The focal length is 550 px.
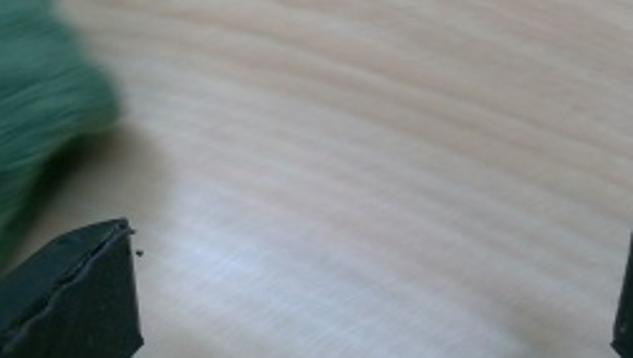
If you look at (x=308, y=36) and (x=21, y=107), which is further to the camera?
(x=308, y=36)

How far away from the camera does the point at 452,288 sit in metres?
0.119

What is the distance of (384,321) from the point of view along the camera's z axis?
116 mm

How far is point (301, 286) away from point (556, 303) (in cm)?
5.6

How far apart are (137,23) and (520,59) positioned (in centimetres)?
10.8

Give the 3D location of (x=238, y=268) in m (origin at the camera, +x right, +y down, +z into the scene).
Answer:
(-0.018, 0.020, 0.124)

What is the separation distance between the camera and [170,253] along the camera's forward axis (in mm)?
126

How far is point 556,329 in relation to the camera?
0.374ft

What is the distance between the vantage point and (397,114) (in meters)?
0.142

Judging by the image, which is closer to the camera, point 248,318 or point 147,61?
point 248,318

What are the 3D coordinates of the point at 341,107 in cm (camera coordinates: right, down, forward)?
(0.7, -1.9, 14.3)

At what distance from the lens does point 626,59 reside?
14.8 centimetres

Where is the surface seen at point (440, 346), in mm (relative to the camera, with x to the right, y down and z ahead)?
(26, 35, 113)

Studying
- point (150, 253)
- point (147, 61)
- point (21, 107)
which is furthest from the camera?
point (147, 61)

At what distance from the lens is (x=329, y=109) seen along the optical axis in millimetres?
143

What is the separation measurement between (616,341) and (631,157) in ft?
0.187

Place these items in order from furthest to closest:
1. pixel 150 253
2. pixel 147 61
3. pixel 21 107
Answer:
pixel 147 61, pixel 150 253, pixel 21 107

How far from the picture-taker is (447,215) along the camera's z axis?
0.419 feet

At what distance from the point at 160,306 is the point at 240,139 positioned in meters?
0.045

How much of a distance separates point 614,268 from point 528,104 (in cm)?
4.6

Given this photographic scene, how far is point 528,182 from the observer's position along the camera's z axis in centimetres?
13.1

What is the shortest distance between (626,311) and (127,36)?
0.140 m
